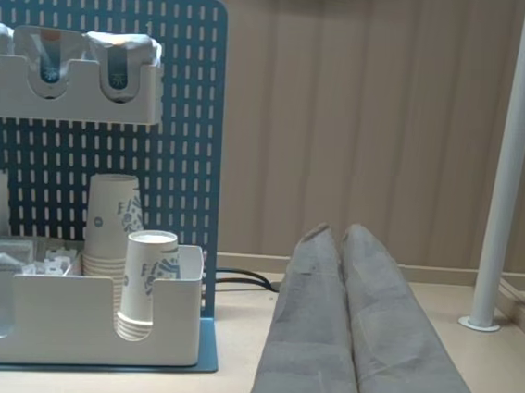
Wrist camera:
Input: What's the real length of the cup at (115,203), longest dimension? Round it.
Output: It's 10 cm long.
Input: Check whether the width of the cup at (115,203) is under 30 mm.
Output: no
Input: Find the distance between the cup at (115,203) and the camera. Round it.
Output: The camera is 67 cm from the cup at (115,203).
